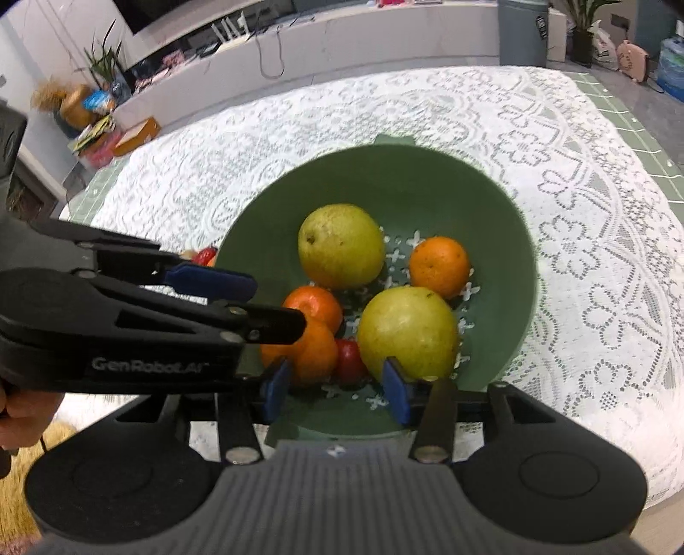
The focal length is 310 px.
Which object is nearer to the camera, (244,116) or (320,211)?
(320,211)

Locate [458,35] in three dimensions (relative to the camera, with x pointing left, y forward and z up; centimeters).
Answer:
(-59.8, 112.7, 124.6)

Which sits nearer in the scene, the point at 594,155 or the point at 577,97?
the point at 594,155

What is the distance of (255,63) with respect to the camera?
1356 millimetres

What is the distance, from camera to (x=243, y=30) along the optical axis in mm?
1310

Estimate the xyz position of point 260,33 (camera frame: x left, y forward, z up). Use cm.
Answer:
(40.4, 126.3, 134.5)

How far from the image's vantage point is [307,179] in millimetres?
233

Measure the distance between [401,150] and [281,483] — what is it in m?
0.221

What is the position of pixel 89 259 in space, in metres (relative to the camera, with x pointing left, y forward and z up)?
(0.106, 0.107, 0.012)

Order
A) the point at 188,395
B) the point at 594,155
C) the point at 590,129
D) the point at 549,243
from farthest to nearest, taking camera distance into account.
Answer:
the point at 590,129, the point at 594,155, the point at 549,243, the point at 188,395

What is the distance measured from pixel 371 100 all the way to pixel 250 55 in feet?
4.614

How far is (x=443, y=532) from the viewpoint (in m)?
0.033

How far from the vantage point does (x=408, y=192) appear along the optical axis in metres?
0.237

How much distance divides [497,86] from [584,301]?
1.172 feet

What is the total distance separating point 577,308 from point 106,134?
2449 millimetres

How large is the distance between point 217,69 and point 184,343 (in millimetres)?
1877

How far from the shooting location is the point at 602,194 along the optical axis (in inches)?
9.25

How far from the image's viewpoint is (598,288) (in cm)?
19.9

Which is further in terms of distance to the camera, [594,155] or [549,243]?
[594,155]

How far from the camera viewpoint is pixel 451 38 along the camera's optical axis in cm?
115.2

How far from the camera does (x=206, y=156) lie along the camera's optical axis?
1.460 ft

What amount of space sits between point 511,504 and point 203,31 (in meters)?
2.195

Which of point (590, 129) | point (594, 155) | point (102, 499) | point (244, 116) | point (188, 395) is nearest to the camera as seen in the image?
point (102, 499)
